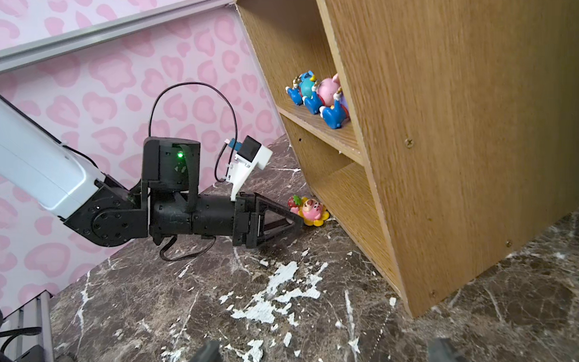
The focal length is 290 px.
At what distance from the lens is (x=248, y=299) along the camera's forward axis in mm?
394

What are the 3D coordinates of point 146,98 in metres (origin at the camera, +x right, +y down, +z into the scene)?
(-0.346, -0.190, 0.772)

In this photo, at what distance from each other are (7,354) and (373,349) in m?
0.599

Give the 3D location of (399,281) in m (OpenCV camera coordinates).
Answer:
(0.100, 0.084, 0.246)

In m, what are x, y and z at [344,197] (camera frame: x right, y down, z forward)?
(0.092, 0.025, 0.463)

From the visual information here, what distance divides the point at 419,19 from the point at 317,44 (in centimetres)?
31.9

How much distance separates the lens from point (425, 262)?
24.2 centimetres

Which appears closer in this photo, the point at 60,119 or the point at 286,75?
the point at 286,75

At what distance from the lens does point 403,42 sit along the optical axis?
0.579 feet

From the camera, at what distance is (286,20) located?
1.472ft

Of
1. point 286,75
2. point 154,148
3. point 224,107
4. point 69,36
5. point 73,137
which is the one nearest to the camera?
point 154,148

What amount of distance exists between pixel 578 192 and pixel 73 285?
0.870 m

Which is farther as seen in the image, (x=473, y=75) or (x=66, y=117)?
(x=66, y=117)

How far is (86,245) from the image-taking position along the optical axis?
2.371 ft

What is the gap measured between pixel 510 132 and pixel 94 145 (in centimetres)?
79.5

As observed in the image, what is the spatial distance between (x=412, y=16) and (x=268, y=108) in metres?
0.827

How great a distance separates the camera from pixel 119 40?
2.391ft

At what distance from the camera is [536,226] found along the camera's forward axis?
27.6cm

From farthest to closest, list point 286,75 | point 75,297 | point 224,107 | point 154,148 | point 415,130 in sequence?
1. point 224,107
2. point 75,297
3. point 286,75
4. point 154,148
5. point 415,130

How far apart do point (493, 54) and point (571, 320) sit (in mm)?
211

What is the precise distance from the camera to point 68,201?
360mm

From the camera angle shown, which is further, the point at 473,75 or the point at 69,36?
the point at 69,36

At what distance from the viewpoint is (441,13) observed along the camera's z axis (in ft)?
0.583
